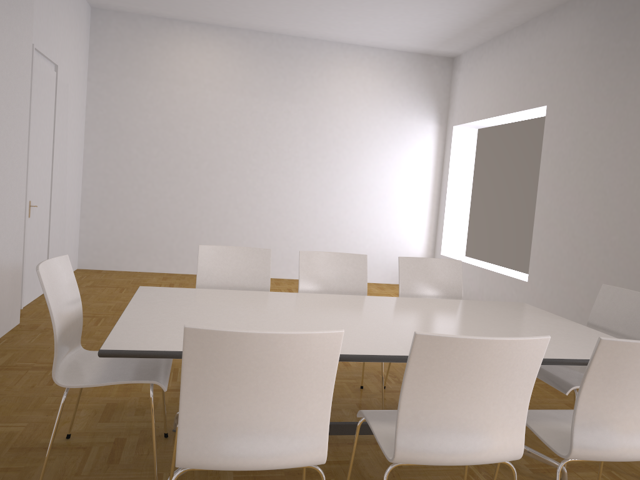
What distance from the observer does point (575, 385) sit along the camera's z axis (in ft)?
9.08

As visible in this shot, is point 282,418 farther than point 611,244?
No

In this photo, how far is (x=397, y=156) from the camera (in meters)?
8.37

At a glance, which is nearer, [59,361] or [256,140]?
[59,361]

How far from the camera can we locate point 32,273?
5497 mm

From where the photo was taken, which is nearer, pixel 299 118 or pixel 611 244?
pixel 611 244

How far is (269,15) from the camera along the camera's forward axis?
7.05m

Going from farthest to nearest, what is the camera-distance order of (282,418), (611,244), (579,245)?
1. (579,245)
2. (611,244)
3. (282,418)

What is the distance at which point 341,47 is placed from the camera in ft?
26.4

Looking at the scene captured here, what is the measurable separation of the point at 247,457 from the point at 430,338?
67 centimetres

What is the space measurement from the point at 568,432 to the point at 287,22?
250 inches

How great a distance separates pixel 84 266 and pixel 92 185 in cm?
111

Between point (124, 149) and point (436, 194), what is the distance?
15.1 feet

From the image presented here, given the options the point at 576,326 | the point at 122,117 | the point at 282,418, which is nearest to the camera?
the point at 282,418

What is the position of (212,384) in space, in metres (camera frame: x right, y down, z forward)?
(-0.32, 0.46, 1.65)

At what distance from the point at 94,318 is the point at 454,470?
3.61 meters

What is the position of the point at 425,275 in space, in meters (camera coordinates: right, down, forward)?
(0.74, 0.33, 3.89)

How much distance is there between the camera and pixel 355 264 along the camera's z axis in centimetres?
379

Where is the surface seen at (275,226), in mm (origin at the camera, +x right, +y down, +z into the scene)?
(-652, -27, 8083)

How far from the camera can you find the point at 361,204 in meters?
8.31

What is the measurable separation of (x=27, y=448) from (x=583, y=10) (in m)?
5.87

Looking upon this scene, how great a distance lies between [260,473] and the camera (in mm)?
2594

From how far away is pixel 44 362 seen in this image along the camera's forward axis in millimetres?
3827
